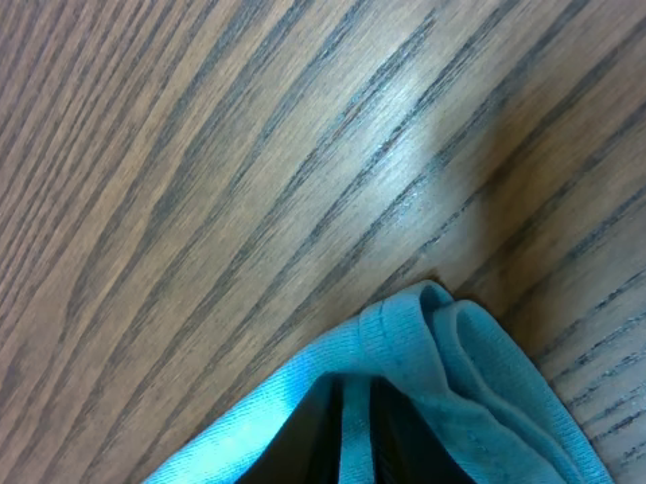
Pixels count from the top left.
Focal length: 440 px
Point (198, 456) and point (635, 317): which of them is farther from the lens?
point (198, 456)
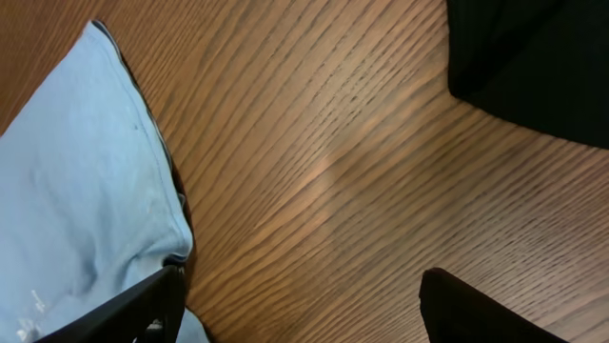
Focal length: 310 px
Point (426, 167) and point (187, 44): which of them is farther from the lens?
point (187, 44)
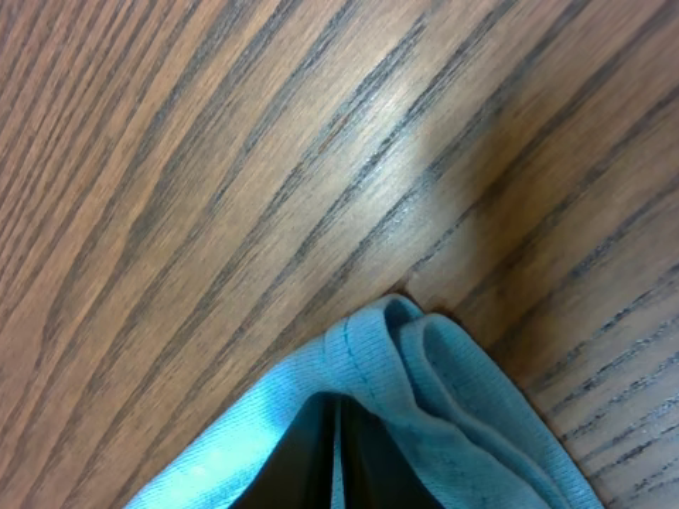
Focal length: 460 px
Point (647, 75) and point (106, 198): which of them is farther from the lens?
point (106, 198)
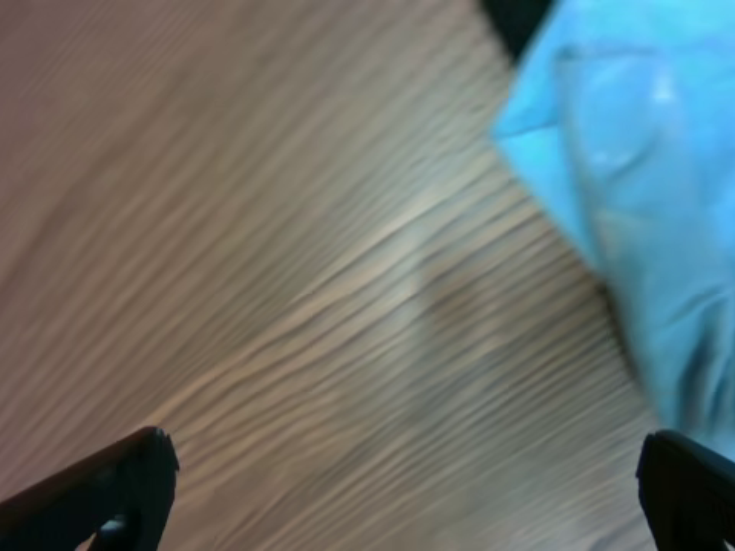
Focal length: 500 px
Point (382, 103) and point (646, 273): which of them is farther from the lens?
point (382, 103)
